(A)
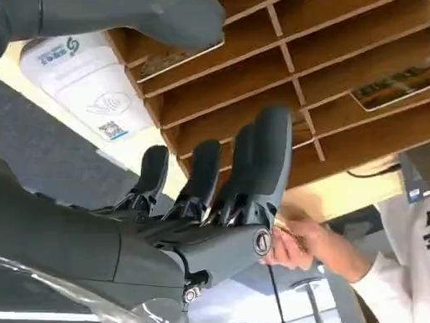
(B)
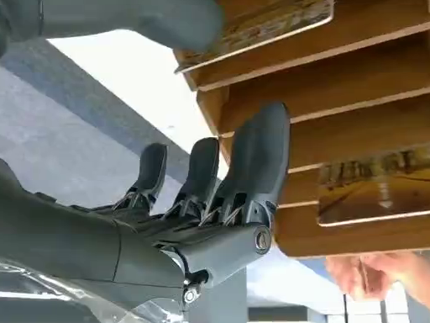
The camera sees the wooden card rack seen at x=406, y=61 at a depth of 149 mm.
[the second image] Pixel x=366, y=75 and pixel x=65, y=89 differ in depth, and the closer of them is pixel x=366, y=75.
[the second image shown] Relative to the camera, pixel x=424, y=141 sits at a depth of 152 mm.
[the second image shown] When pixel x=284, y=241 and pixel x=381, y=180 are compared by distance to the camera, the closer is pixel x=381, y=180.
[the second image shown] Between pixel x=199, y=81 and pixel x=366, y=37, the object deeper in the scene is pixel x=199, y=81.
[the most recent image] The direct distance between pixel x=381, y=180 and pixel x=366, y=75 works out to 45 mm.
